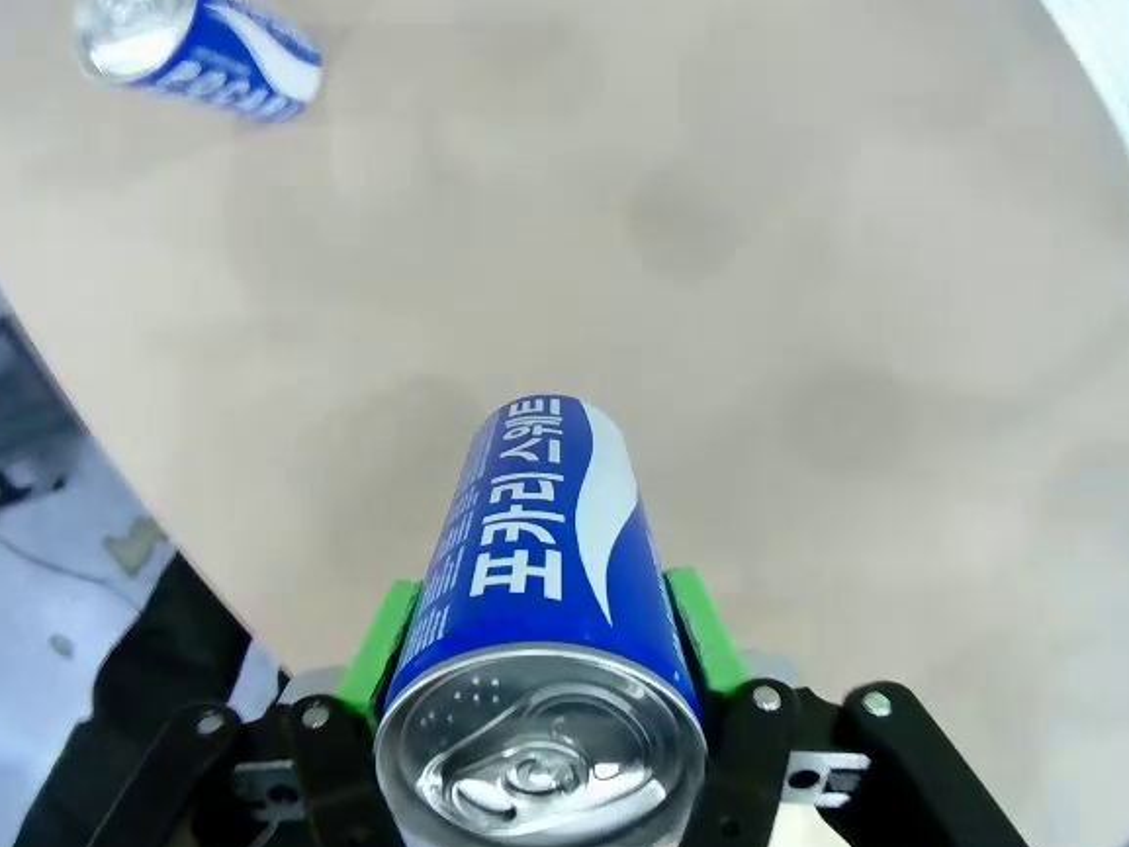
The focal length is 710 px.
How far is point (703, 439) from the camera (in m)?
0.350
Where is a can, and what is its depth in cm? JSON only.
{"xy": [541, 722], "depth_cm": 10.0}
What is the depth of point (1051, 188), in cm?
30.3
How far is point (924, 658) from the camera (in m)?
0.377
